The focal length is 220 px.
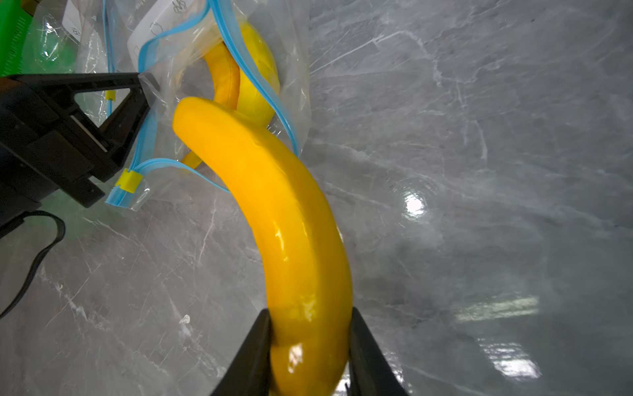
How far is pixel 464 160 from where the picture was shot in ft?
0.49

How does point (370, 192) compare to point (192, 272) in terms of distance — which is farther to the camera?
point (192, 272)

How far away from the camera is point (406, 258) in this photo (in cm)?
15.1

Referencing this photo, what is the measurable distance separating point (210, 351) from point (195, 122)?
0.607 feet

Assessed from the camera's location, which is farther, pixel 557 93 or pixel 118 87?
pixel 118 87

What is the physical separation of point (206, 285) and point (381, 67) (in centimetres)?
24.3

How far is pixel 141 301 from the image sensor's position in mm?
244

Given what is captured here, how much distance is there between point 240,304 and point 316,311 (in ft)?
0.48

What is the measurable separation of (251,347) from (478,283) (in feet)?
0.45

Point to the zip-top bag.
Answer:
[294,68]

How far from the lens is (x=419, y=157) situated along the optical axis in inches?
6.32

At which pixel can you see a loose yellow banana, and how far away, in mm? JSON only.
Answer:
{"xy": [274, 191], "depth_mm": 88}

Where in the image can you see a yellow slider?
[129,181]

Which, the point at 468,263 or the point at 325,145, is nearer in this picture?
the point at 468,263

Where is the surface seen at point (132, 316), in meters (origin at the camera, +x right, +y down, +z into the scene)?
(-0.195, 0.127, 0.244)

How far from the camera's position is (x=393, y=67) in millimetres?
182

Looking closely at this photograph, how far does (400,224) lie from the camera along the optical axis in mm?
157

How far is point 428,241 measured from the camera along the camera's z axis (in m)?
0.15

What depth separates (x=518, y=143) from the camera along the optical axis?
13.9cm

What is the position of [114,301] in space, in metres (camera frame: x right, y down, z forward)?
(-0.230, 0.118, 0.261)
